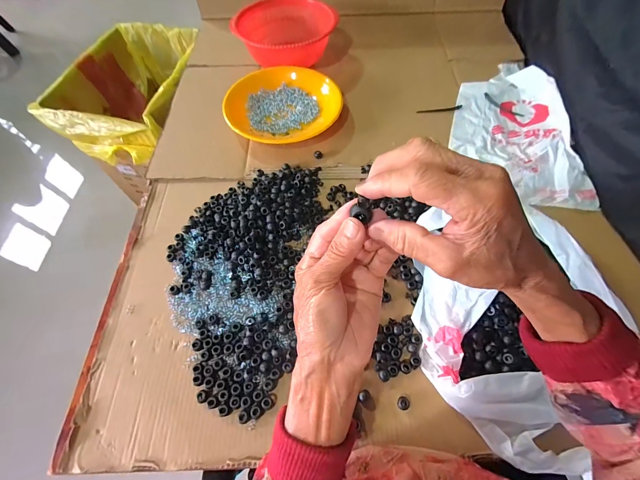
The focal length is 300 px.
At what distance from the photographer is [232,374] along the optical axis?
0.397 m

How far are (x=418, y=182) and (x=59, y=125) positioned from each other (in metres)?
0.960

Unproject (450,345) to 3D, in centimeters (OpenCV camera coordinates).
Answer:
(16.9, 13.7, 38.5)

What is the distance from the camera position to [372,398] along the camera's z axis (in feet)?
1.267

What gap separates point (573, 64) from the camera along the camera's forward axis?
56.4 centimetres

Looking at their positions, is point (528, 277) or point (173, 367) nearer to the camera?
point (528, 277)

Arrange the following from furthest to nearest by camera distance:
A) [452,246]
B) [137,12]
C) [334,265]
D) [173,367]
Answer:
[137,12], [173,367], [334,265], [452,246]

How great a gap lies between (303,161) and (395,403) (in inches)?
17.19

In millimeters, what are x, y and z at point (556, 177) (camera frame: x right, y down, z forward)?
(436, -115, 548)

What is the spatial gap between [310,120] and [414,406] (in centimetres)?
55.0

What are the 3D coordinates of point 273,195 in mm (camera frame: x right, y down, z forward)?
(-83, -79, 528)

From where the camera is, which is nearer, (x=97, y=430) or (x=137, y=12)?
(x=97, y=430)

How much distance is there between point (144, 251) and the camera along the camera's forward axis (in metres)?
0.501

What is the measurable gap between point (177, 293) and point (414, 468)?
384 mm

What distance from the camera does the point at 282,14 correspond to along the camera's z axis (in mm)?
732

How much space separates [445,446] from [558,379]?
7.74 inches

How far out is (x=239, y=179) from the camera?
56.8cm

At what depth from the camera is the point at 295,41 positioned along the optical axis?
30.05 inches

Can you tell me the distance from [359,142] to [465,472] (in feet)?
1.767

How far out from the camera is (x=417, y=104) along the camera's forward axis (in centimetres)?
66.4

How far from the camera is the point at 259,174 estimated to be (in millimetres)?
567

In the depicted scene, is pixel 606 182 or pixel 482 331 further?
pixel 606 182

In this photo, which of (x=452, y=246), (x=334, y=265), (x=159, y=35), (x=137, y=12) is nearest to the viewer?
(x=452, y=246)
